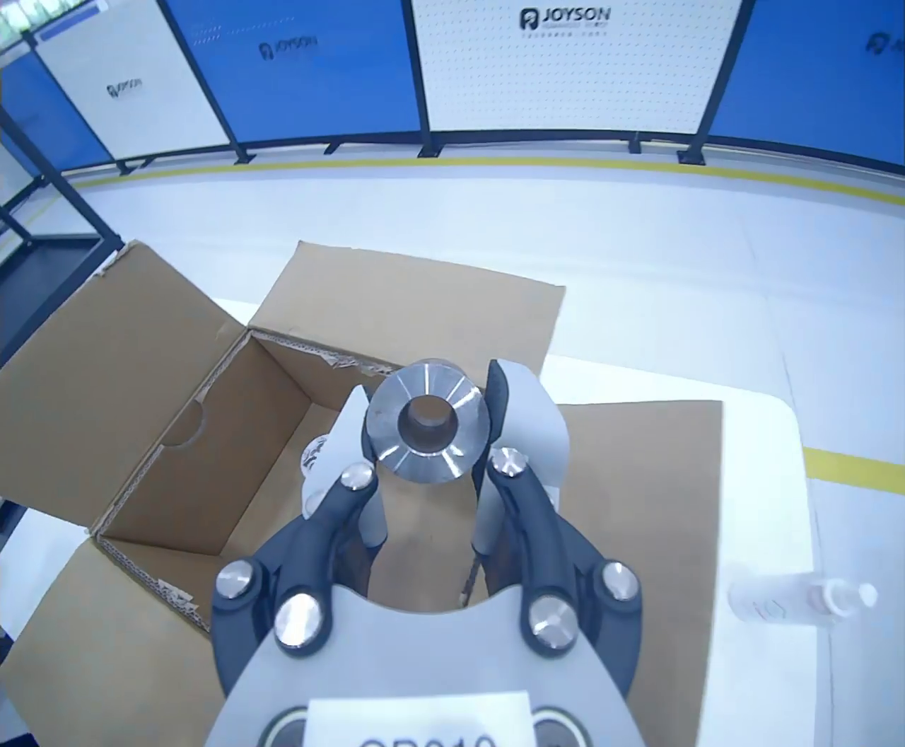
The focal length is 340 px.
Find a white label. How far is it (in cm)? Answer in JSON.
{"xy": [419, 719], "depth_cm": 5.1}
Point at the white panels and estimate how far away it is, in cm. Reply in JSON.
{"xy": [574, 64], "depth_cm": 159.9}
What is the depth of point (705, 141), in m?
1.736
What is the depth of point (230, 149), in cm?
245.9
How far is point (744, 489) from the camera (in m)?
0.360
